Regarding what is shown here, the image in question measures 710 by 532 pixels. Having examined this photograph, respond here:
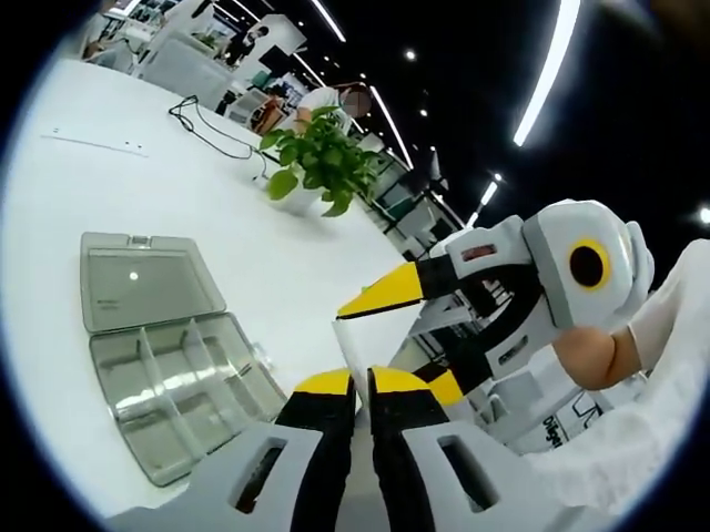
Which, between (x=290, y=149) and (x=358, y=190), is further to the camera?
(x=358, y=190)

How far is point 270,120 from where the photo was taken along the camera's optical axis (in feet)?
11.459

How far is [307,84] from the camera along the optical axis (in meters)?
4.096

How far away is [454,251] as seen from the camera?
4.95 inches

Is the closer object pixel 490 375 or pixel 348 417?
pixel 348 417

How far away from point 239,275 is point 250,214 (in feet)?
0.660

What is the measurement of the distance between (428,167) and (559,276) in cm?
217.3

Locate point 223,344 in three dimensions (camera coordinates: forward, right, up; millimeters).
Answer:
(211, -147, -86)

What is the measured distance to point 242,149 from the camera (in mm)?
704

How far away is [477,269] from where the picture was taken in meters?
0.124

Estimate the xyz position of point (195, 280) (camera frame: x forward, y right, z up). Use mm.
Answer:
(223, -191, -19)

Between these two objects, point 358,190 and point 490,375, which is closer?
point 490,375

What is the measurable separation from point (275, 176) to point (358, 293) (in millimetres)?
385

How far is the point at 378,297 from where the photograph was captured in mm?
119

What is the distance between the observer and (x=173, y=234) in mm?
256

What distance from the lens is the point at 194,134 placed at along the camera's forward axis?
0.478 m

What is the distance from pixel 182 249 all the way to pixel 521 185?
4395 mm
